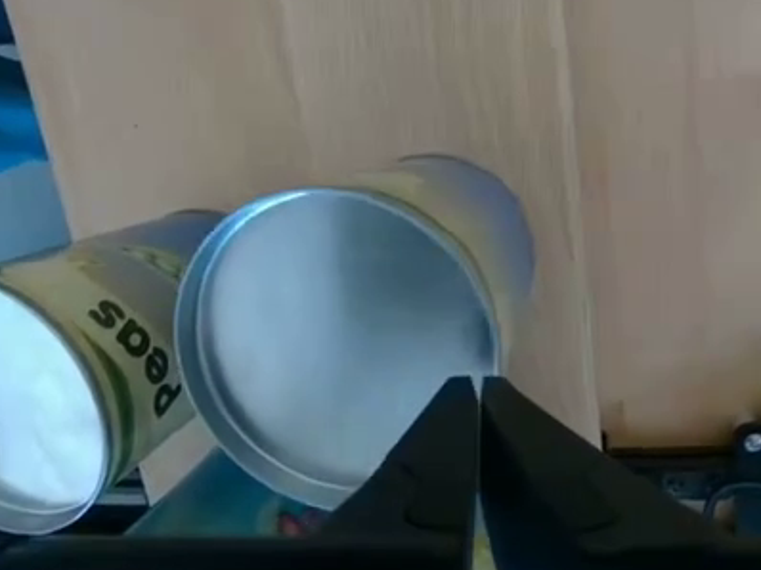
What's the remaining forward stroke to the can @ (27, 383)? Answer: 1.3 inches.
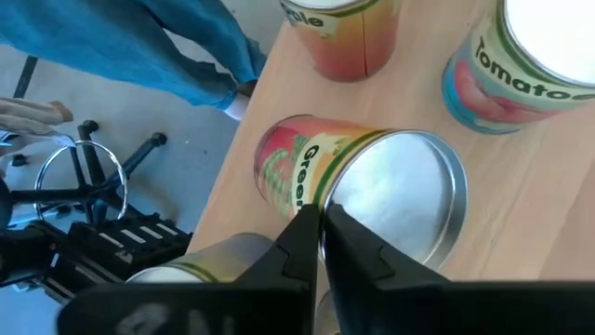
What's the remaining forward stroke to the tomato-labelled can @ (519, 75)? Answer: 1.2 inches.
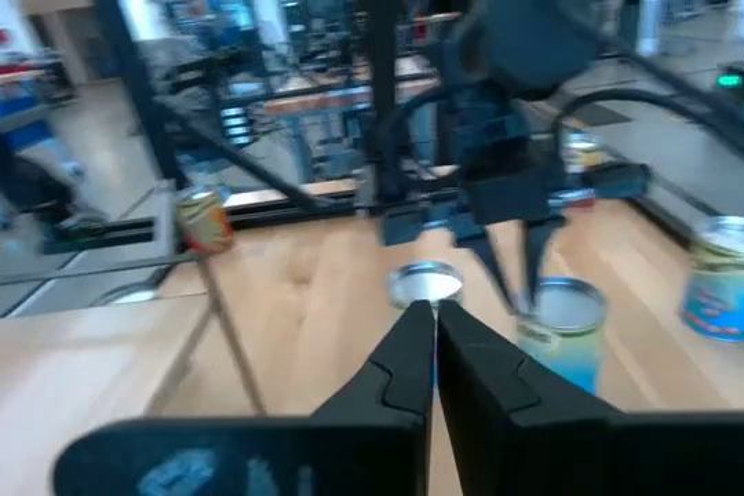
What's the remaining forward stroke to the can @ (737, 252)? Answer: 10.3 inches.
